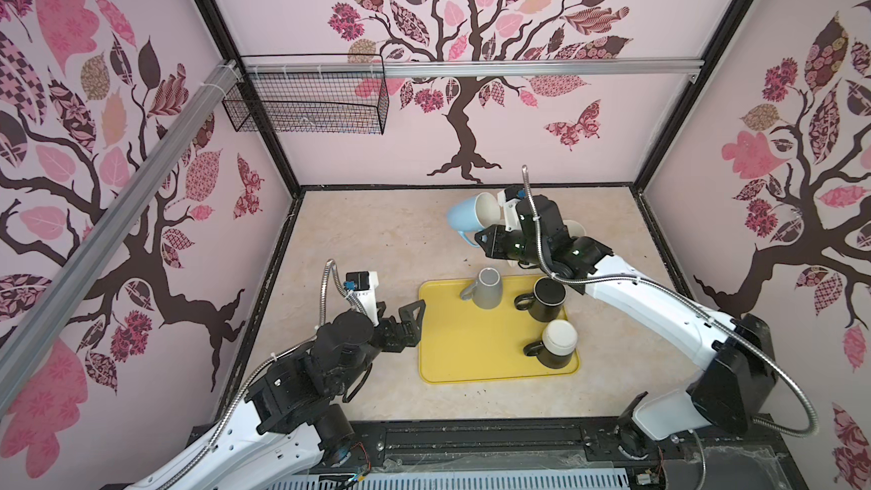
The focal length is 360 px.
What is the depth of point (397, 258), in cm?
106.7
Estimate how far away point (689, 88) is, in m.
0.987
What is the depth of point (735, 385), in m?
0.411
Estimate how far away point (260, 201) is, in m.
1.067
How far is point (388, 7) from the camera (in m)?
0.846
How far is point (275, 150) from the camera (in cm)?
110.5
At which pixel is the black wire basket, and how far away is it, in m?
(299, 89), 0.961 m
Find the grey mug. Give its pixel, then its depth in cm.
(485, 292), 92.5 cm
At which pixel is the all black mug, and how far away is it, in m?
(545, 303), 0.857 m
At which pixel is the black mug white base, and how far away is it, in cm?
(559, 341), 79.2 cm
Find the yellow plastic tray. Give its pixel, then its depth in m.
(460, 339), 0.913 m
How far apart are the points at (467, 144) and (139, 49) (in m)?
0.801
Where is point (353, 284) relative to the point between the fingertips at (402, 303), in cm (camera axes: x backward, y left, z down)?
11.1, 6.4, -5.7
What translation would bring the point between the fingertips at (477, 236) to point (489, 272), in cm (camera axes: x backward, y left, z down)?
-10.8, -3.7, 9.2
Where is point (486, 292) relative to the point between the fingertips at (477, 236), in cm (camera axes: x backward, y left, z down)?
-13.1, -3.2, 14.6
